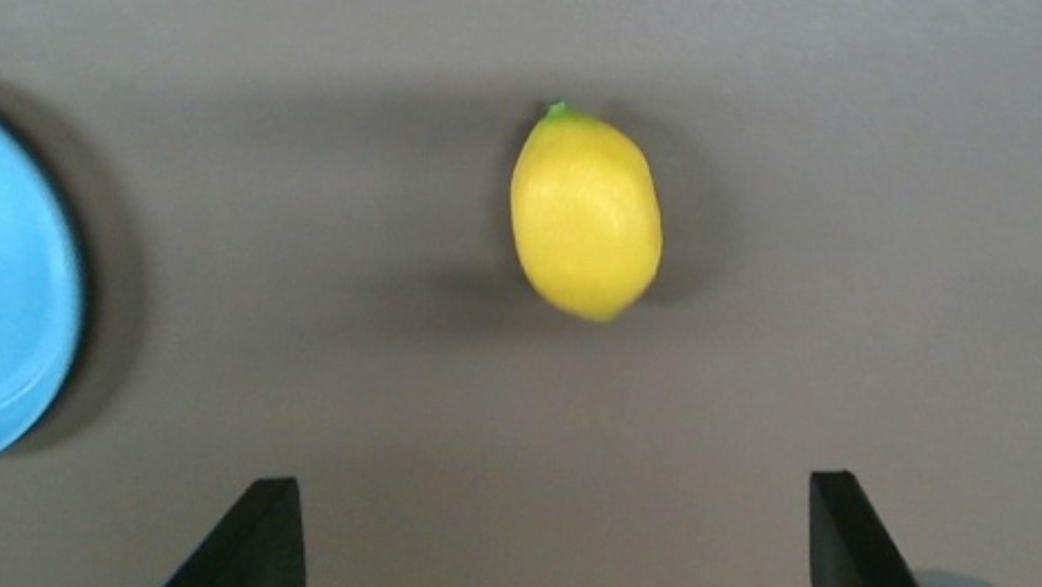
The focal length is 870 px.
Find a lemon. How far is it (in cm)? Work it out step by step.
Location: (587, 224)
Opposite edges: (545, 298), (626, 137)
Span in the image = sqrt((626 - 545)^2 + (298 - 137)^2) = 180 px
Physical span ≈ 7.3 cm
Depth = focal length * physical span / span in the image = 870 * 7.3 / 180 = 35.3 cm
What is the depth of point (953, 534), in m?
0.40
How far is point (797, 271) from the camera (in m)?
0.39
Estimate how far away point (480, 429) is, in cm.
41.4
